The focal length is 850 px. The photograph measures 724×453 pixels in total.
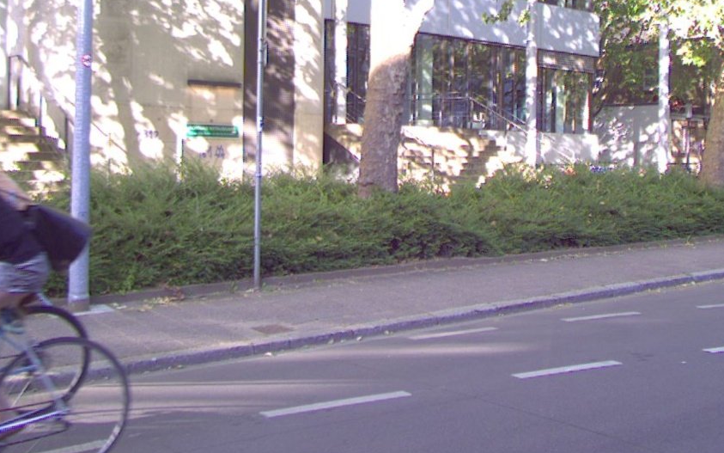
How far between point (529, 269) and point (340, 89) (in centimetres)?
1116

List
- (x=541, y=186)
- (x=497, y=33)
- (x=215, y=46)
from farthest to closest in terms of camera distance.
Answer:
(x=497, y=33) > (x=215, y=46) > (x=541, y=186)

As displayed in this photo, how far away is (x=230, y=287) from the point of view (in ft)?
30.5

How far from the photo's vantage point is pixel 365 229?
35.2 feet

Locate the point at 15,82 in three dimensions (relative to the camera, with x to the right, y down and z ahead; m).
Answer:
(-6.87, -2.74, 16.85)

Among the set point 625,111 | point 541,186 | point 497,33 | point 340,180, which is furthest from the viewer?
point 625,111

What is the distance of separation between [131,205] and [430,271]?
3709mm

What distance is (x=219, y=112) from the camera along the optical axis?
18.1m

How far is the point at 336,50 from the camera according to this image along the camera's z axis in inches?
833

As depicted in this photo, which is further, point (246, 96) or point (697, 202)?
point (246, 96)

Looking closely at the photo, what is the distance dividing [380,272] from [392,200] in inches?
41.9

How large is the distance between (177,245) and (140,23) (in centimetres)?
897

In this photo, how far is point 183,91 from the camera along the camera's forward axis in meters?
17.5

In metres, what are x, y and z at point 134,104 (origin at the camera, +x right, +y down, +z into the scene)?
(-4.53, -2.35, 16.91)

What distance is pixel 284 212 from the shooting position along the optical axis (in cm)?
1050

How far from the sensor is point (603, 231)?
13.7 metres

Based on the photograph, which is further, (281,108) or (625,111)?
(625,111)

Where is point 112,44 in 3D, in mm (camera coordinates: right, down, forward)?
(-4882, -3435, 16557)

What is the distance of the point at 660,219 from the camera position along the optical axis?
48.4ft

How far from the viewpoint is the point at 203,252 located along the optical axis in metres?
9.25

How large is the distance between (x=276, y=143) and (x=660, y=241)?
858cm

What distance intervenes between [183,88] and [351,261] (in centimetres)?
859

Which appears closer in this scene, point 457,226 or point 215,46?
point 457,226
